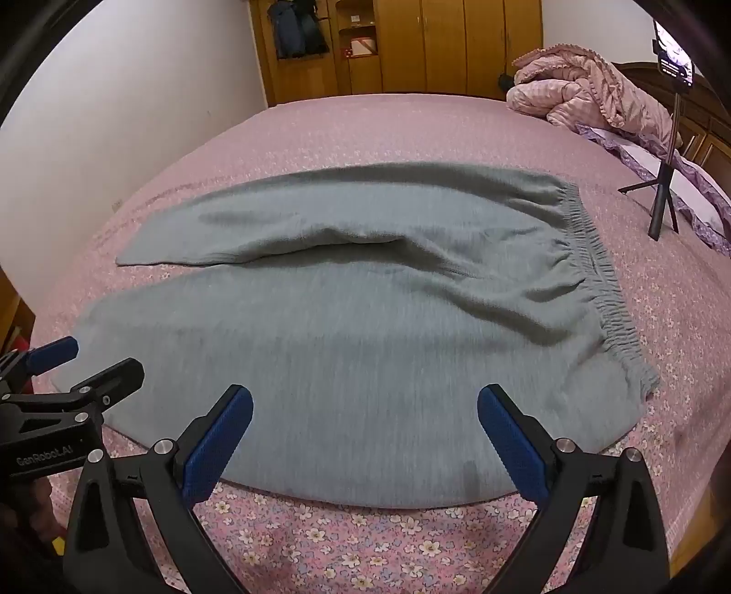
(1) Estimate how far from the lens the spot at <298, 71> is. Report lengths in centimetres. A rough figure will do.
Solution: Its depth is about 247 centimetres.
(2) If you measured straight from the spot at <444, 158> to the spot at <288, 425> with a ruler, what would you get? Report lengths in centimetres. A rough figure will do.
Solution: Straight line: 46 centimetres.
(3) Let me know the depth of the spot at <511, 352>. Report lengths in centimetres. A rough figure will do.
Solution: 17 centimetres, roughly.
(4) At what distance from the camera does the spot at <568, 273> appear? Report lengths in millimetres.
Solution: I'd say 208 millimetres.
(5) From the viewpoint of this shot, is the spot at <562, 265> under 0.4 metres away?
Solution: yes
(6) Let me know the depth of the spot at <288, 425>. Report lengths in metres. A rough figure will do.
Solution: It's 0.16 metres away.
